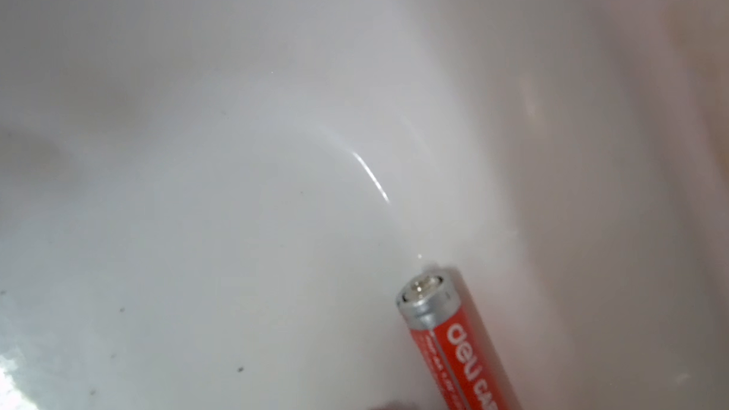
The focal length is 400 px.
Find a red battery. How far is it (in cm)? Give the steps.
Position in the image: (430, 306)
Endpoints: (438, 387), (488, 365)
Span in the image = sqrt((488 - 438)**2 + (387 - 365)**2) = 55 px
Actual span ~ 1.2 cm
Distance = focal length * actual span / span in the image = 400 * 1.2 / 55 = 8.7 cm
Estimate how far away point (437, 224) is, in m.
0.097
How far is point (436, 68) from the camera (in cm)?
9.4
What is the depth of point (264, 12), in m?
0.086
